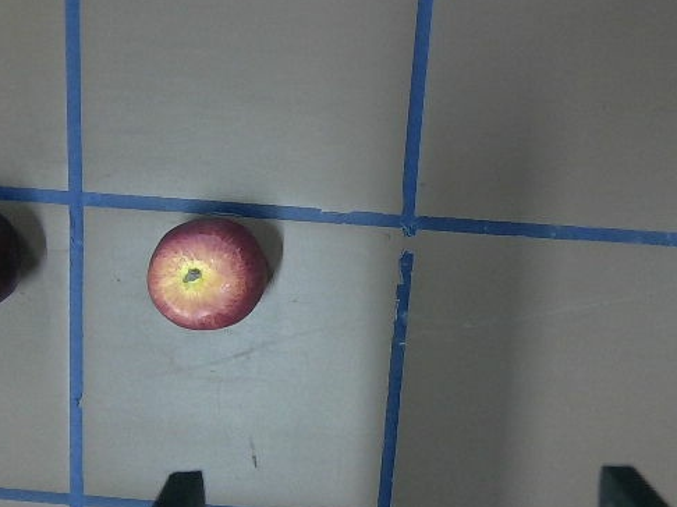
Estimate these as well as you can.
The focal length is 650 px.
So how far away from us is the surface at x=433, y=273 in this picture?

46.7 centimeters

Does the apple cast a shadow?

Yes, it casts a shadow.

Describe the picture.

A red apple with a yellow patch around its stem sits on a grey surface marked with blue tape lines, with a dark rounded object partly visible at the left edge and dark gripper tips at the bottom.

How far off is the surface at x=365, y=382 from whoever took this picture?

48.4 centimeters

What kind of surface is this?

It is a flat, plain greyish surface.

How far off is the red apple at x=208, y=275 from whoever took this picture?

41.1 centimeters

